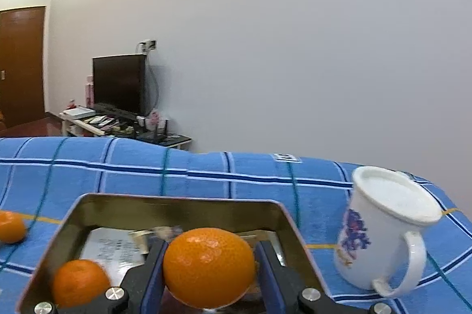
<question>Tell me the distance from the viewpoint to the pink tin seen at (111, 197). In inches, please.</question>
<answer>about 9.0 in</answer>
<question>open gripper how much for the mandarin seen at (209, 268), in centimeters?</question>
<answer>about 3.9 cm</answer>
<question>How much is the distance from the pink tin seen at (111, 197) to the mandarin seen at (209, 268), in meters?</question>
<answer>about 0.167 m</answer>
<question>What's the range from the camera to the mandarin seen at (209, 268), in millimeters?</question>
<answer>about 93 mm</answer>
